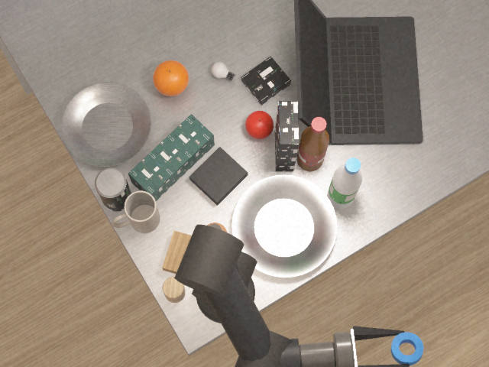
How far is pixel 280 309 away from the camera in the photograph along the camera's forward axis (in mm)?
2711

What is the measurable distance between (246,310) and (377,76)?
2.288ft

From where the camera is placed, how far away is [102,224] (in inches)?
109.20

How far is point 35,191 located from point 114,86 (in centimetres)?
76.9

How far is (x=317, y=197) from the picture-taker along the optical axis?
208.2 cm

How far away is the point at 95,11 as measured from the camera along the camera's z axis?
7.277 ft

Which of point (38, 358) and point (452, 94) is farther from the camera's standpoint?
point (38, 358)

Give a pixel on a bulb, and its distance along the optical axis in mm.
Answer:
(221, 71), 2144 mm

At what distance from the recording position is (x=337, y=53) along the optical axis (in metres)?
2.181

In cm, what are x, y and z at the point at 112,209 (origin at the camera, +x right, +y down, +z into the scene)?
(-28.6, 5.6, 206.3)

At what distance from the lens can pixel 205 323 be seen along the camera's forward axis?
2021 mm

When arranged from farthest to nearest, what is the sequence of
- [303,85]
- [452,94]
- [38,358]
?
[38,358]
[452,94]
[303,85]

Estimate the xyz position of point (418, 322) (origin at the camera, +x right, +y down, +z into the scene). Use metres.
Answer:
(0.495, 0.395, 2.705)

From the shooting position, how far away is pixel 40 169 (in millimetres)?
2818

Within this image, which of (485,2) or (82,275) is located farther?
(82,275)

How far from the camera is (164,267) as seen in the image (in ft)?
6.637

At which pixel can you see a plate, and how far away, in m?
[106,124], 2.137 m

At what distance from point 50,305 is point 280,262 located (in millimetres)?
928

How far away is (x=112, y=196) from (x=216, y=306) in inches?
14.65
